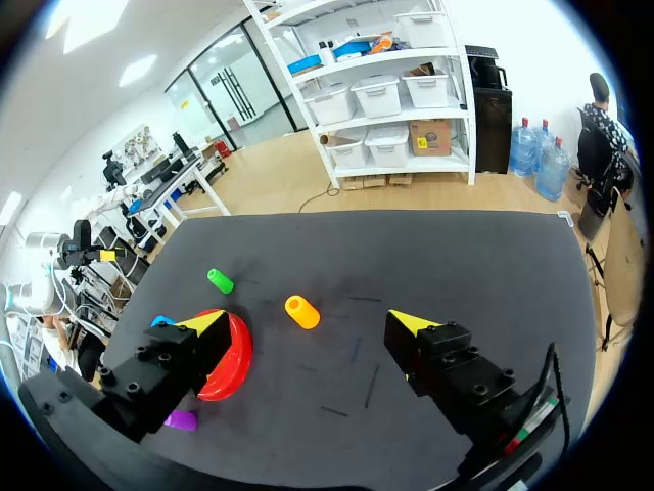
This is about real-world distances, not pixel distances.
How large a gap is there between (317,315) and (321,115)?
136.4 centimetres

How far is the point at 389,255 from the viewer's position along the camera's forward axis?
1.071 feet

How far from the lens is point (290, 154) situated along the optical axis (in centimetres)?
270.9

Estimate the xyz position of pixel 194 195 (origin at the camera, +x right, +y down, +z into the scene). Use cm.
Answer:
(-205.2, -73.1, 326.0)

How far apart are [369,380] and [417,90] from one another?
1.358 meters

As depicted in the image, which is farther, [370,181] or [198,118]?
[198,118]

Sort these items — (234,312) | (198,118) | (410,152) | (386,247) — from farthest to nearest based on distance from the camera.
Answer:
(198,118) > (410,152) > (234,312) > (386,247)

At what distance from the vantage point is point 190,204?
10.107ft

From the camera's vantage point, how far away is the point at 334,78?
141.5 cm

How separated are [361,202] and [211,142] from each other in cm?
387.2

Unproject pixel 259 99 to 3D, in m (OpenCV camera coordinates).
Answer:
(-0.944, -2.372, 3.061)

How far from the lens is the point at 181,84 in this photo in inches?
117.58

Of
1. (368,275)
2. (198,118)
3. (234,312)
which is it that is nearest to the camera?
(368,275)

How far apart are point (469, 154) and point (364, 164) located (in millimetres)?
784

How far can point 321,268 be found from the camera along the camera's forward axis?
1.184ft

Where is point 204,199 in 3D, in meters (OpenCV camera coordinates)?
(-1.627, -0.573, 2.895)

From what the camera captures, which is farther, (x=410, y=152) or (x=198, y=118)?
(x=198, y=118)

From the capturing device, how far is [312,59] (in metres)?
1.119

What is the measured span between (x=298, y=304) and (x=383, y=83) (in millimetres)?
1241

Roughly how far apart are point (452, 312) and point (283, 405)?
0.254 m

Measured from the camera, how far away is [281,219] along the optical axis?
0.495m

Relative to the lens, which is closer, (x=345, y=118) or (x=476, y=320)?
(x=476, y=320)

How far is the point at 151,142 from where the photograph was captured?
316.7 centimetres
